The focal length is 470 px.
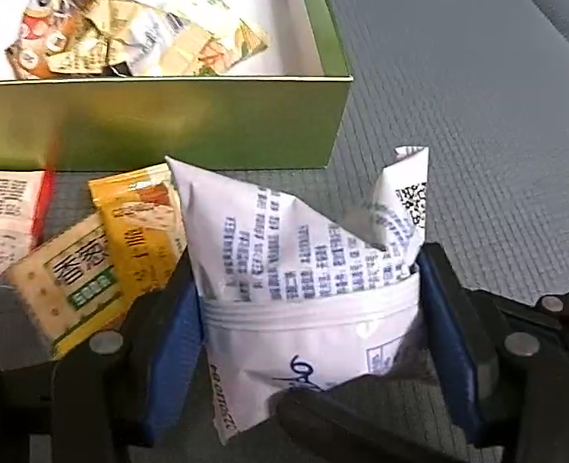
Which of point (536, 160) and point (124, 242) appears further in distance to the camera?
point (536, 160)

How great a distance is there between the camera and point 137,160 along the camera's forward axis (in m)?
0.25

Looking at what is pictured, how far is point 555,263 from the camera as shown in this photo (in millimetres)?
265

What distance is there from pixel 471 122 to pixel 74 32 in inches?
11.32

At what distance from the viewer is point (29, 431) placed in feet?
0.25

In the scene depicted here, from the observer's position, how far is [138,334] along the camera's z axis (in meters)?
0.09

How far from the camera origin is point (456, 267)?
255 millimetres

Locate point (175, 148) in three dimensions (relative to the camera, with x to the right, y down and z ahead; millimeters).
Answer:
(-59, -43, 243)

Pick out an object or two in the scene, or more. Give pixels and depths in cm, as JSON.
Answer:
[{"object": "green box", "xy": [115, 126], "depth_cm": 22.2}, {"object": "sofa seat", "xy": [510, 172], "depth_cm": 30.0}, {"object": "white packet", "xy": [298, 255], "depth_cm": 9.9}]

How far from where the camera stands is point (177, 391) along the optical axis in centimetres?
9.1

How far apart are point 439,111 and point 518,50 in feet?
0.52

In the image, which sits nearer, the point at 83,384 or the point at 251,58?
the point at 83,384

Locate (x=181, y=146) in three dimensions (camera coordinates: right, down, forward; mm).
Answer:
(-56, -44, 243)

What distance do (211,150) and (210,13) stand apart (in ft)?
0.34

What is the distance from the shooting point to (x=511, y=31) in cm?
40.6

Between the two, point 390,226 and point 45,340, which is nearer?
point 390,226

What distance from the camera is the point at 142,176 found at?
22.7 cm

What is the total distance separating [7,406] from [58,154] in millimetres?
192
